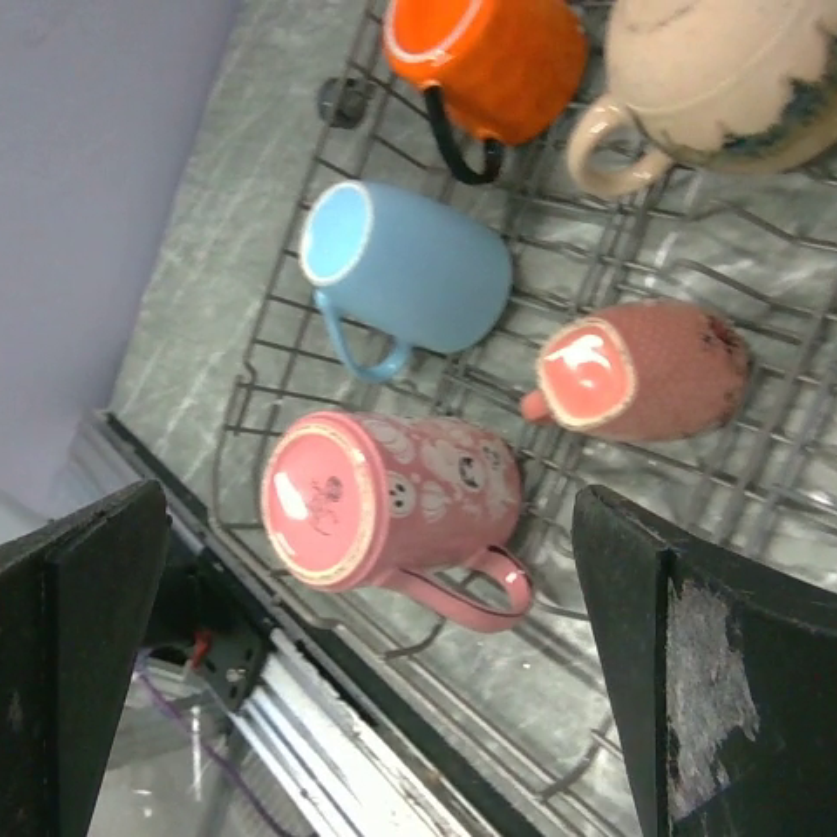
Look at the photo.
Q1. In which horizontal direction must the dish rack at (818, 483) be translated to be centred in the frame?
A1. left

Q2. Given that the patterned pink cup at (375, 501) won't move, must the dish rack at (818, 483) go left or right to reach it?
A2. left

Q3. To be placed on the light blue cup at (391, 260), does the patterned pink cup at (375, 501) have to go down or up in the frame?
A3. up

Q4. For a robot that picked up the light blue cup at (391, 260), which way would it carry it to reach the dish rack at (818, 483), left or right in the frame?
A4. right

